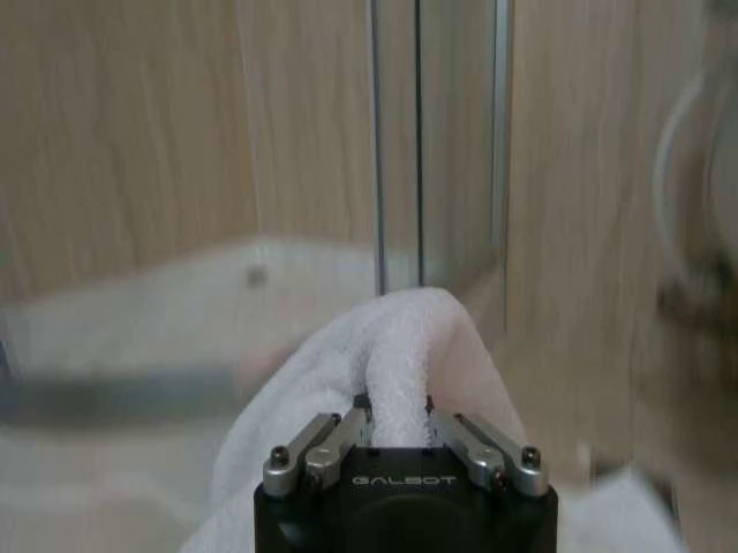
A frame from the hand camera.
Depth estimate for the surface at (646, 116), please. Use inches. Roughly is fine.
Answer:
approximately 27 in
Depth estimate for the surface at (466, 286), please. Use inches. Roughly is fine.
Answer:
approximately 29 in
Depth estimate for the surface at (490, 495), please. Use inches. Roughly is fine.
Answer:
approximately 5 in
Depth estimate for the surface at (590, 127), please. Use inches. Roughly is fine.
Answer:
approximately 29 in
Depth estimate for the surface at (323, 298), please. Use inches. Roughly is fine.
Answer:
approximately 33 in
Depth estimate for the surface at (601, 67), please. Use inches. Roughly is fine.
Answer:
approximately 28 in
